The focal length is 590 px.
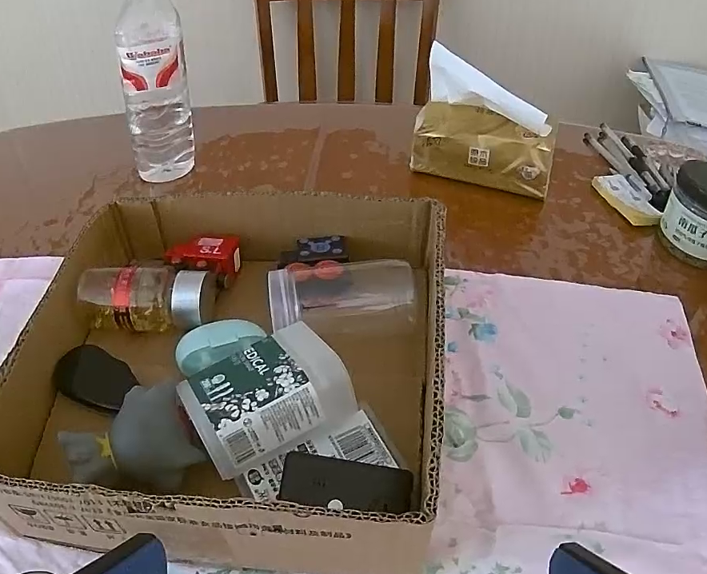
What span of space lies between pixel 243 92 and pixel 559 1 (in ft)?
2.454

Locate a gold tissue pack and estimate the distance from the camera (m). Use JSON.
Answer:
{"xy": [484, 149], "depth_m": 0.531}

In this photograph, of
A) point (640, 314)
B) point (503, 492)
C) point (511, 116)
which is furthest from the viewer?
point (511, 116)

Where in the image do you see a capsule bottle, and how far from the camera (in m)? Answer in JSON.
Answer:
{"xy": [139, 297], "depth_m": 0.370}

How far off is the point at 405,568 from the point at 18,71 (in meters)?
1.543

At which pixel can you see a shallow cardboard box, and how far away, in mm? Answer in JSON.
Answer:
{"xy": [235, 537], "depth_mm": 253}

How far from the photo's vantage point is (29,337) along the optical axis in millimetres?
328

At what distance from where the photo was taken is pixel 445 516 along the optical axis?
31.1 cm

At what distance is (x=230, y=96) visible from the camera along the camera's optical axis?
4.488 ft

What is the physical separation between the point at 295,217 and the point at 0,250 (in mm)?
312

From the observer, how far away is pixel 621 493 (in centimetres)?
31.9

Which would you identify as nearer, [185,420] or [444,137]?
[185,420]

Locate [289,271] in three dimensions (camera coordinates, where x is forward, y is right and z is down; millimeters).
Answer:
(366, -39, -10)

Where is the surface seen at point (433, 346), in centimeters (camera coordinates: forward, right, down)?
(30.9, 4.1, 3.1)

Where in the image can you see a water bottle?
[153, 81]

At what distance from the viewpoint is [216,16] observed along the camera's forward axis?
123.0 centimetres

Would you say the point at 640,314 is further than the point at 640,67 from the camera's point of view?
No

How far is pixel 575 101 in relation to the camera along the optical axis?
131.0 cm

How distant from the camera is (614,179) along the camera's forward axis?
567 mm

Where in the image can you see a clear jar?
[347, 293]

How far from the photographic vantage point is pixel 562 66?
1256 mm

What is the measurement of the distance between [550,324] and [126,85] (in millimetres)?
421

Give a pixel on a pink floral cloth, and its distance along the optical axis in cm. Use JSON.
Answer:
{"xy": [580, 377], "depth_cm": 38.6}
